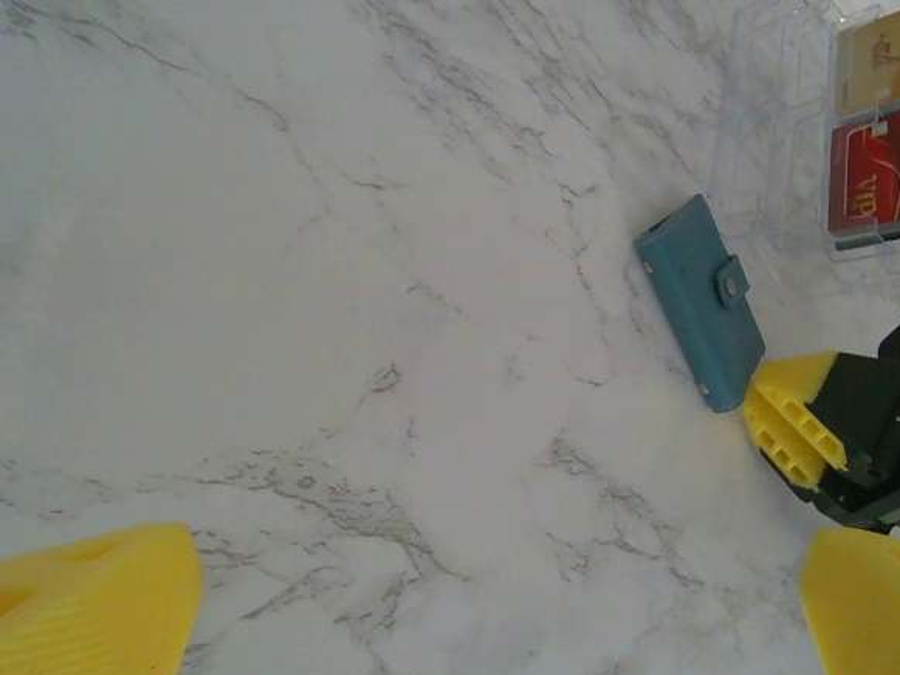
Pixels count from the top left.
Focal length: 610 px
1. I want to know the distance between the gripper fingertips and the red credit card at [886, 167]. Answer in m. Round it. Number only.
0.39
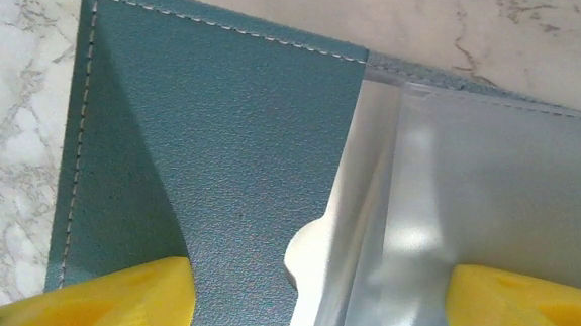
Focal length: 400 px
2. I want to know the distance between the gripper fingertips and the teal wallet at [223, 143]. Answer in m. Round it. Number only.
0.04
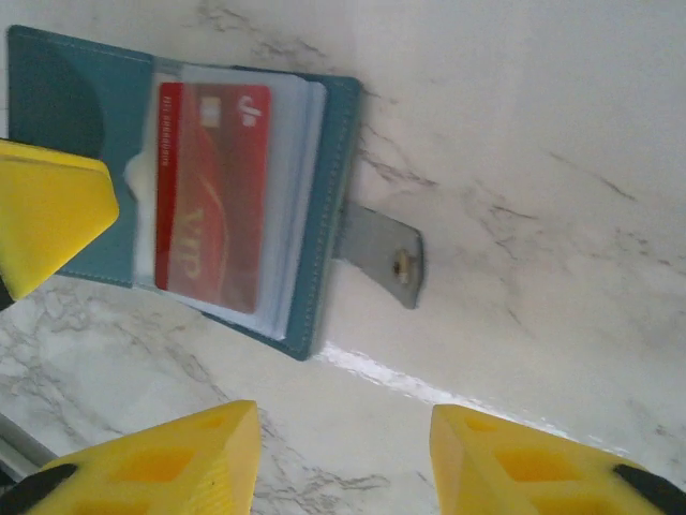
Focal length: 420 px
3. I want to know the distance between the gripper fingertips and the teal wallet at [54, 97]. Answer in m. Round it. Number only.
0.19
